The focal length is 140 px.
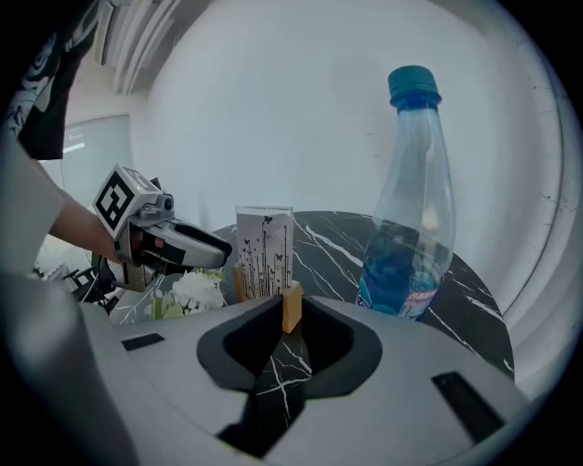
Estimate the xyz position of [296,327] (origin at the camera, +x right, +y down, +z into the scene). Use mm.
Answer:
(6, 118, 148)

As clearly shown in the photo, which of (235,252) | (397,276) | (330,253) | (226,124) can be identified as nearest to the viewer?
(397,276)

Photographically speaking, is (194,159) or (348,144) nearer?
(348,144)

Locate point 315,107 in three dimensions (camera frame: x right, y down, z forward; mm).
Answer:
(89, -463, 410)

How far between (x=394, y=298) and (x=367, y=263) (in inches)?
1.30

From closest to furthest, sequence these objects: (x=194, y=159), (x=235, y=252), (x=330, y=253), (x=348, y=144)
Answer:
(x=330, y=253)
(x=235, y=252)
(x=348, y=144)
(x=194, y=159)

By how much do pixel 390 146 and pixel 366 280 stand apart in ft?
1.604

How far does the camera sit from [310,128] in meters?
0.456

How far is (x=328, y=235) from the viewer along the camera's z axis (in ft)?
1.189

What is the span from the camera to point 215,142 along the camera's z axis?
0.705m

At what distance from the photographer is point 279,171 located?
59.1cm

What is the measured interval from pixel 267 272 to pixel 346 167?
471 millimetres

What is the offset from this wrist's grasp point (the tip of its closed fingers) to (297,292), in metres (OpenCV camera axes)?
(0.013, 0.016, 0.039)

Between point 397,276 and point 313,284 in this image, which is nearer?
point 397,276

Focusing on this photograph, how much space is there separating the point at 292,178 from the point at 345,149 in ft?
0.804

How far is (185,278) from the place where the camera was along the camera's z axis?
0.401 feet

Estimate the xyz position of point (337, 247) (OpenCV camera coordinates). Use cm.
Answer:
(10.4, 3.6, 30.3)

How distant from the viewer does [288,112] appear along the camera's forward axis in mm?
461

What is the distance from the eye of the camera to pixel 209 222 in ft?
3.476

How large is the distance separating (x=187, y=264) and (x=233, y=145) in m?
0.756

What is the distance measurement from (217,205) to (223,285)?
85.1cm

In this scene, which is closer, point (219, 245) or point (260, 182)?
point (219, 245)

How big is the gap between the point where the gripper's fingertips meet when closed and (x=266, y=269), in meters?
0.055

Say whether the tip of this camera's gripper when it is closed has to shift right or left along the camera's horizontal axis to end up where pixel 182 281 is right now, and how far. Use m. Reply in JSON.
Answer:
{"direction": "left", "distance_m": 0.109}

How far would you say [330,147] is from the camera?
0.455m

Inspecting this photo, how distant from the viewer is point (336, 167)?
473 millimetres

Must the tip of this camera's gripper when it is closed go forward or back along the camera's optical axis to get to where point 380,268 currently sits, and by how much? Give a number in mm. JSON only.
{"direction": "back", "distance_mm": 23}
